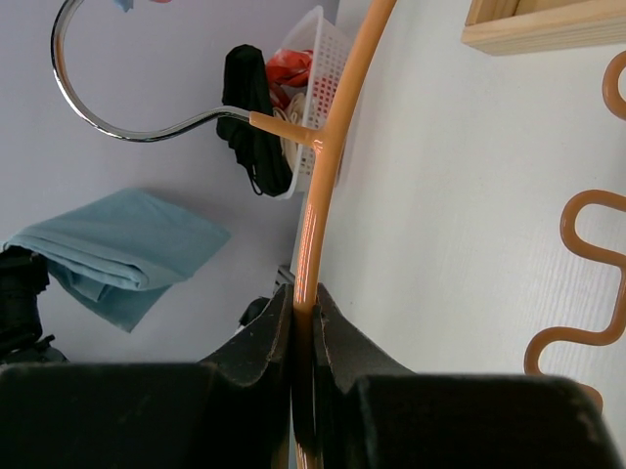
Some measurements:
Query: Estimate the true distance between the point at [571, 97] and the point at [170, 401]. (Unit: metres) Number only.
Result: 0.417
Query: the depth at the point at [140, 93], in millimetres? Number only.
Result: 810
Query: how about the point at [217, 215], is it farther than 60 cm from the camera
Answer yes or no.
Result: yes
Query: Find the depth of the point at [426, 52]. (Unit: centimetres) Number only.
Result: 54.0
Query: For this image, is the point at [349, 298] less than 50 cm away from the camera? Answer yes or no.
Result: no
